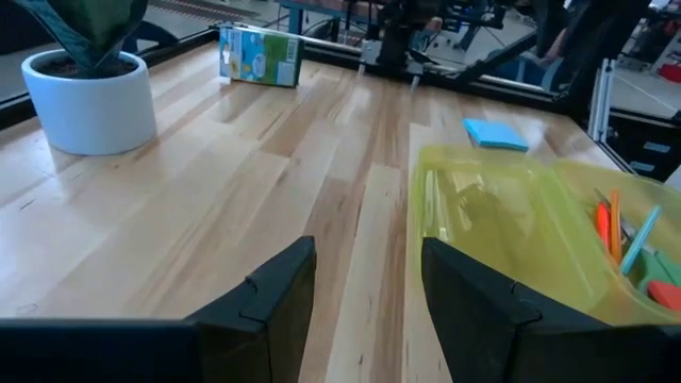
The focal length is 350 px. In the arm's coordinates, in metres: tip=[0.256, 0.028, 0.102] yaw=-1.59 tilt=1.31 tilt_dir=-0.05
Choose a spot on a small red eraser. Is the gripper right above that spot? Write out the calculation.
Small red eraser: at (663, 292)
Going straight down, the gripper lands: below the picture
Gap right in the picture ≈ 0.261 m
Gap up in the picture ≈ 0.101 m
Picture right, in the arm's axes = (cos(yaw), sin(yaw)) = (cos(-1.59), sin(-1.59)) = (-0.019, -1.000)
Picture up, in the arm's axes = (-sin(yaw), cos(yaw)) = (1.000, -0.019)
Move = gap right × picture right + gap up × picture up = 0.261 × (-0.019, -1.000) + 0.101 × (1.000, -0.019) = (0.096, -0.263) m
New position = tip + move = (0.256, 0.028) + (0.096, -0.263) = (0.352, -0.235) m
Length of the move = √(0.096² + (-0.263)²) = 0.280 m
Lined up (within 0.02 m)? 0.280 ≥ 0.02, so no
